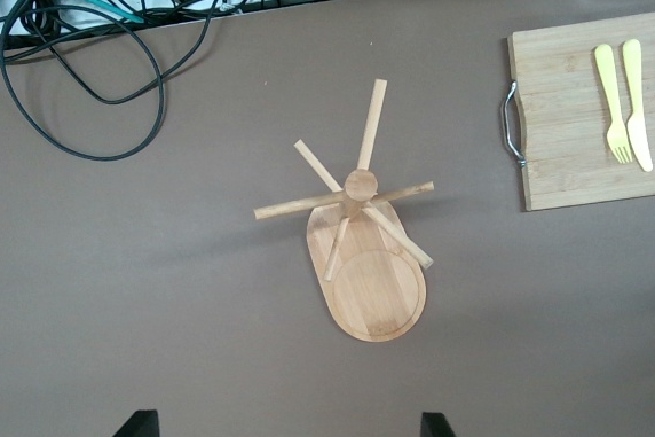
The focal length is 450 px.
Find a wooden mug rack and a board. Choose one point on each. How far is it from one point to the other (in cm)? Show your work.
Wooden mug rack: at (364, 248), depth ≈ 61.2 cm
Board: at (571, 117), depth ≈ 59.0 cm
Gap across the image ≈ 32.7 cm
Depth gap = 61.2 − 59.0 = 2.2 cm
Straight-line distance = √(gap across the image² + depth gap²) = √(32.7² + 2.2²) = 32.8 cm
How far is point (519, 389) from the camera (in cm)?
62.7
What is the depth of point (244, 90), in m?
0.614
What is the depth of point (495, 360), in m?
0.626
